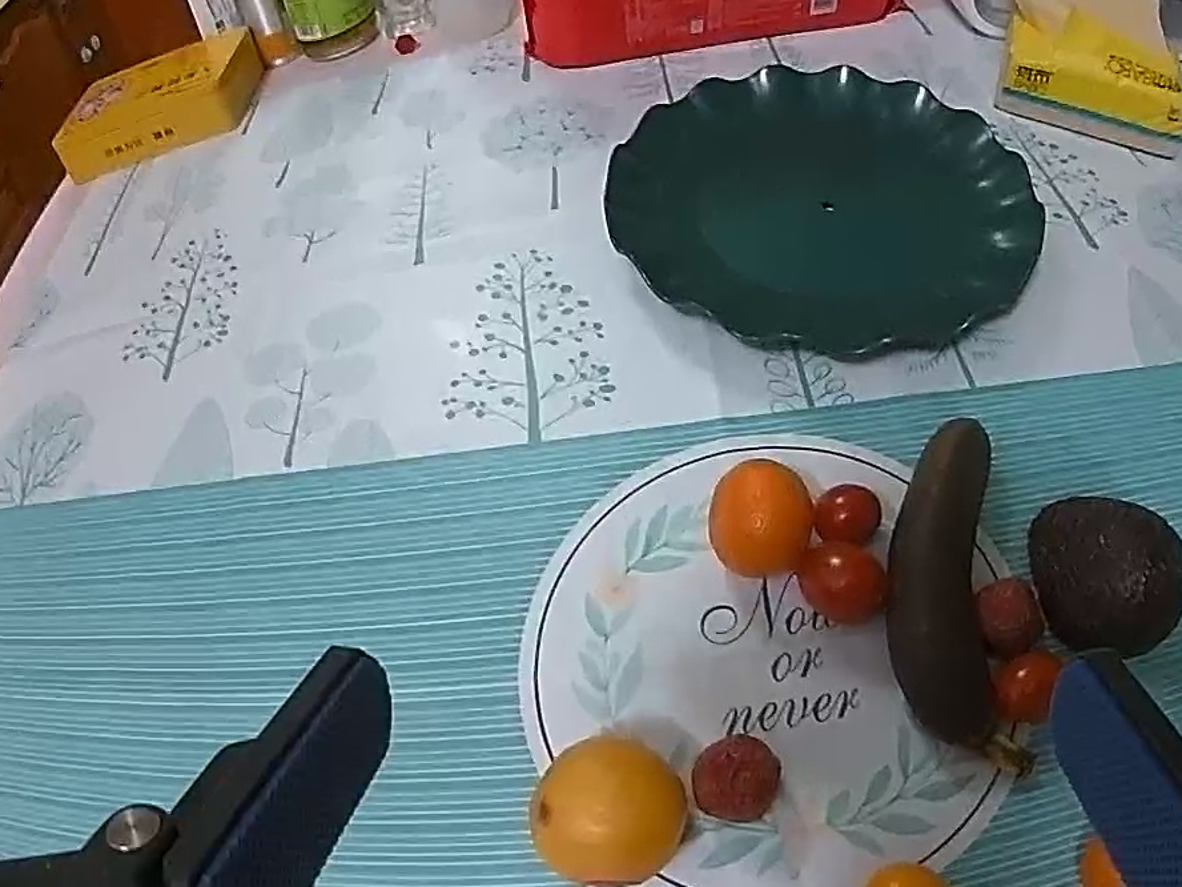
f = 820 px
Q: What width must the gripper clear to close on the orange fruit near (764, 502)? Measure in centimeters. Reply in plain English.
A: The span of the orange fruit near (764, 502) from edge to edge is 3.9cm.
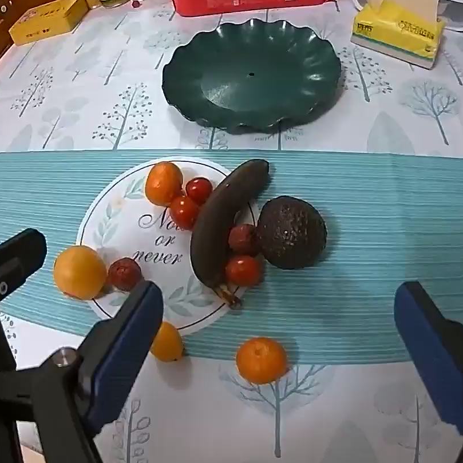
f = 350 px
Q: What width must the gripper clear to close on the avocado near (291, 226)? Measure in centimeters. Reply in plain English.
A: The span of the avocado near (291, 226) from edge to edge is 5.8cm.
